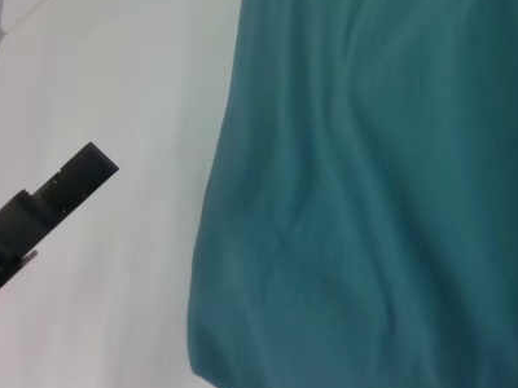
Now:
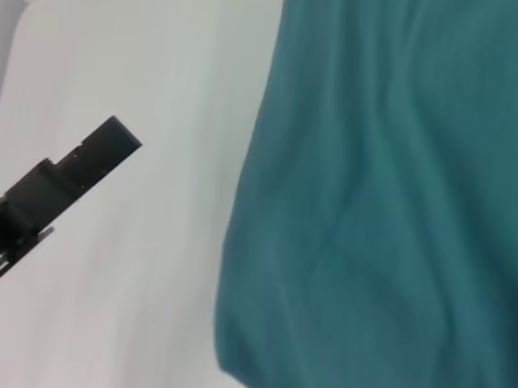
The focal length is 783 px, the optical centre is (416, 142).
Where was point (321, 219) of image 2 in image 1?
[277, 227]
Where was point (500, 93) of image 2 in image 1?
[423, 103]
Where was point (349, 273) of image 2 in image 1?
[302, 276]
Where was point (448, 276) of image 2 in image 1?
[387, 272]
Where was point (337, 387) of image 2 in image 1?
[296, 381]
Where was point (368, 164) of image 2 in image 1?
[316, 174]
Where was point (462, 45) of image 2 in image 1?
[391, 60]
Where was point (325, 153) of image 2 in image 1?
[279, 165]
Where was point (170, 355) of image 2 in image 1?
[154, 364]
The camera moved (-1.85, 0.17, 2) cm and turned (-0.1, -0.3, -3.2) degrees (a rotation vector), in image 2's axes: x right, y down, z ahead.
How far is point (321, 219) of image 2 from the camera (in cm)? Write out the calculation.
Same point in image 1: (277, 227)
Lens distortion: small
Without the rotation = (277, 227) rotated by (0.1, 0.3, 3.2) degrees = (277, 218)
Disparity in x = 277 - 321 = -44 px
Pixels from centre = 277 - 416 = -139 px
Depth = (focal length · move right - pixels from centre · move ahead) / disparity = (783 · (-1.85) - (-139) · 2) / (-44) = (-1448.55 - (-278)) / (-44) = -1170.55 / (-44) = 26.6 cm
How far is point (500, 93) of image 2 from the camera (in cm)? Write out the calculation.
Same point in image 1: (423, 103)
Lens distortion: small
Without the rotation = (423, 103) rotated by (0.1, 0.3, 3.2) degrees = (429, 102)
Disparity in x = 429 - 500 = -71 px
Pixels from centre = 429 - 416 = 13 px
Depth = (focal length · move right - pixels from centre · move ahead) / disparity = (783 · (-1.85) - 13 · 2) / (-71) = (-1448.55 - 26) / (-71) = -1474.55 / (-71) = 20.8 cm
